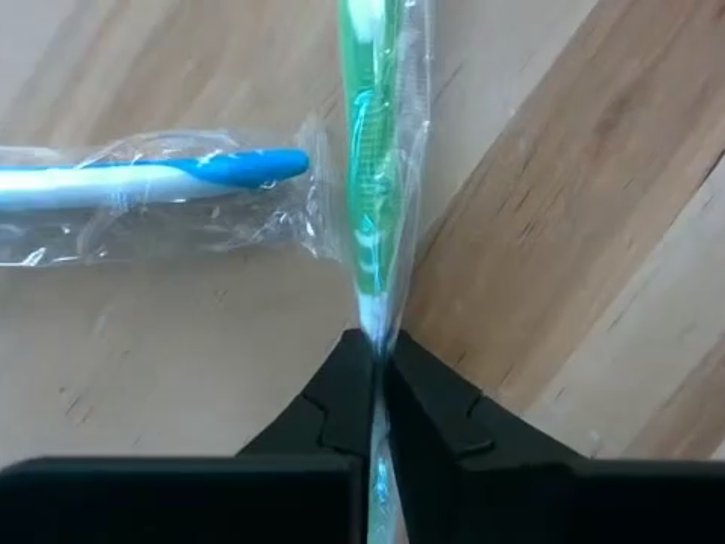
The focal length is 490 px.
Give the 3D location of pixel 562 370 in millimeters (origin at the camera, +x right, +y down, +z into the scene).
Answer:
(36, 18, 90)

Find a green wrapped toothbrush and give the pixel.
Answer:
[369, 180]

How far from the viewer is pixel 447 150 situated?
84 millimetres

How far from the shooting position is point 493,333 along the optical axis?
8.8cm

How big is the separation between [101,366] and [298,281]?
3.9cm

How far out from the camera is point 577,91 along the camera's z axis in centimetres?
8.2

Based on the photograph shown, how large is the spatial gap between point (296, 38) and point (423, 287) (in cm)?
4.7

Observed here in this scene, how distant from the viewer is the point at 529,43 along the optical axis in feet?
0.265

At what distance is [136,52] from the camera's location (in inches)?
3.03

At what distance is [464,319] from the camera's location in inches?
3.46

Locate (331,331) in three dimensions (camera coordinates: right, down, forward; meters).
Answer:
(-0.006, 0.011, 0.088)

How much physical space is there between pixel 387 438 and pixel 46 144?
7.9cm

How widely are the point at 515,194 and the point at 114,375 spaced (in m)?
0.078

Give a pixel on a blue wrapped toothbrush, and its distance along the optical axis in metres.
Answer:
(68,179), 0.077 metres

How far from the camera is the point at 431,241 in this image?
86 millimetres

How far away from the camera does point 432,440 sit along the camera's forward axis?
6.6 centimetres
